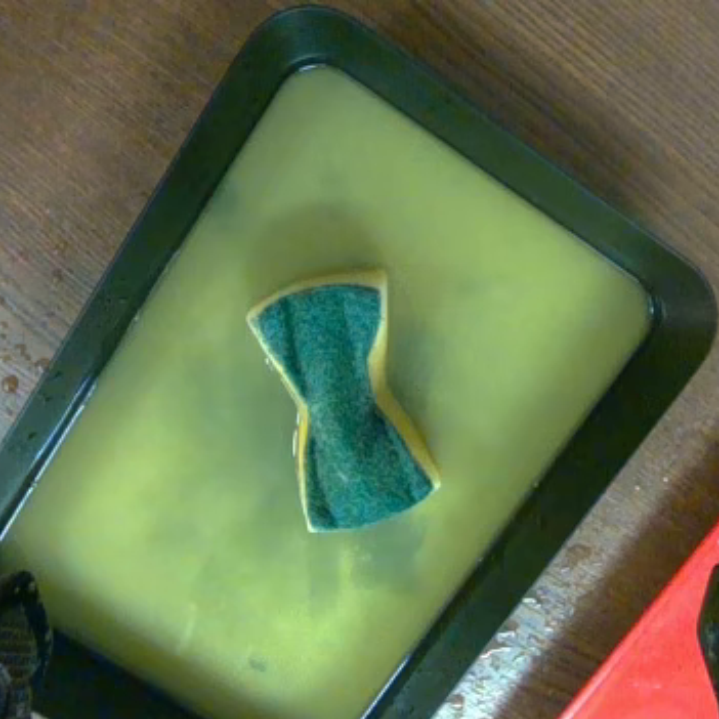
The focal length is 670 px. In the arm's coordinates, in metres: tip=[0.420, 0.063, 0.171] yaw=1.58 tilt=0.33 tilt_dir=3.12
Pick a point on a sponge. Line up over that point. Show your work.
Sponge: at (365, 470)
Going straight down, the gripper lands at: (373, 412)
Gap right in the image: about -0.002 m
Gap up in the image: about -0.022 m
Image right, in the arm's axes = (cos(yaw), sin(yaw)) = (cos(1.58), sin(1.58)) = (-0.009, 1.000)
Image up, in the arm's axes = (-sin(yaw), cos(yaw)) = (-1.000, -0.009)
Move = gap right * image right + gap up * image up = -0.002 * (-0.009, 1.000) + (-0.022) * (-1.000, -0.009) = (0.022, -0.002) m
Goal = tip + move = (0.420, 0.063) + (0.022, -0.002) = (0.442, 0.061) m
Length of the move = sqrt(0.022^2 + (-0.002)^2) = 0.022 m
Lined up before moving (within 0.02 m)? 0.022 >= 0.02, so no
